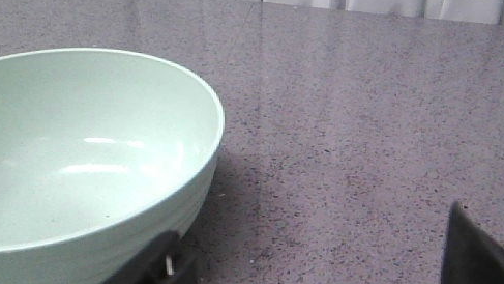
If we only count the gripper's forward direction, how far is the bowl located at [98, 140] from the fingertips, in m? 0.270 m
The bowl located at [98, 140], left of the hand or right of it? Left
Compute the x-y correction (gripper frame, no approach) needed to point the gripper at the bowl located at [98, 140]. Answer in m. Left by 0.167 m / down by 0.081 m
